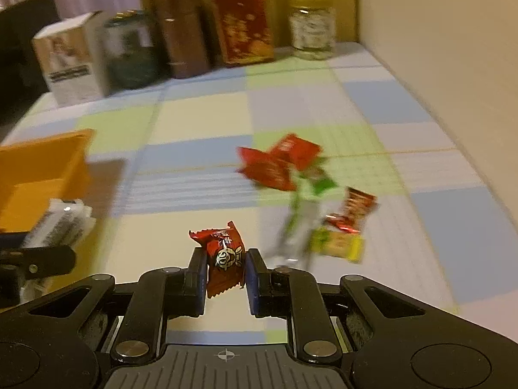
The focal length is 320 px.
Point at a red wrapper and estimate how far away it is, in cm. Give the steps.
Pixel: (225, 249)
Edge pixels: (213, 229), (230, 288)
Apparent size = sqrt((230 - 213)^2 + (288 - 229)^2) = 61 px
Real size: about 2.9 cm
Depth = focal length * real size / apparent size = 320 * 2.9 / 61 = 15.2 cm
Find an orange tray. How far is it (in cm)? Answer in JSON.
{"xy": [10, 189], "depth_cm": 46.2}
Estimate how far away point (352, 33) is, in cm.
69.5
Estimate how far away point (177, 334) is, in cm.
25.7
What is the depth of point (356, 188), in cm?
35.3
